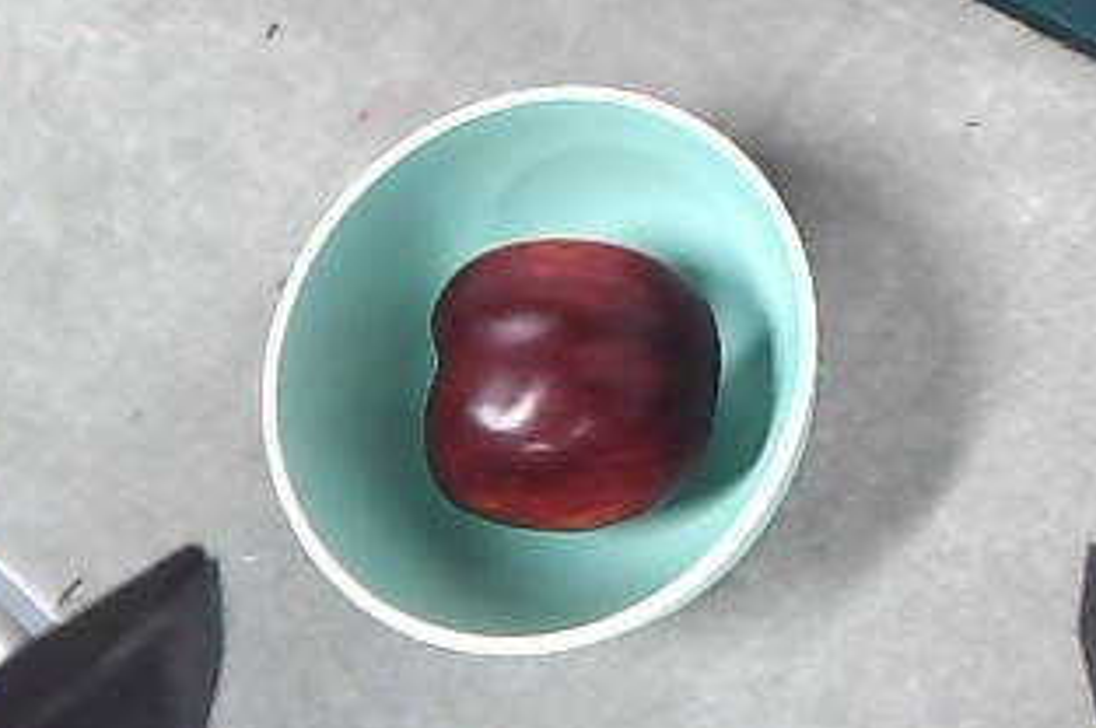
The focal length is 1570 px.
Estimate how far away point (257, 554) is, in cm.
38.5
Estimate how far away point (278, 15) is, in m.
0.445
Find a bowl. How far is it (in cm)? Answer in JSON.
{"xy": [558, 159], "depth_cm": 36.4}
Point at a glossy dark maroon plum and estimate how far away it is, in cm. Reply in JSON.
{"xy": [572, 397], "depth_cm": 31.8}
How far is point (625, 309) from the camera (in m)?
0.327
